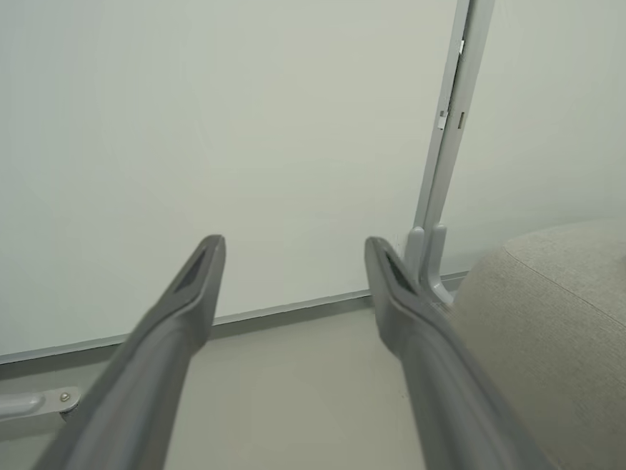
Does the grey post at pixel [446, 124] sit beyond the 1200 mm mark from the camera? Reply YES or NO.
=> NO.
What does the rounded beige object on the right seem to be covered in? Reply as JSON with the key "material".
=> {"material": "fabric"}
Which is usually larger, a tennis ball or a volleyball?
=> A volleyball
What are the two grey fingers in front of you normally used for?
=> Gripping and holding objects
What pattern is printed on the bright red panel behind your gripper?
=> The panel behind your gripper isn't red but plain whitish, and it has no printed pattern.
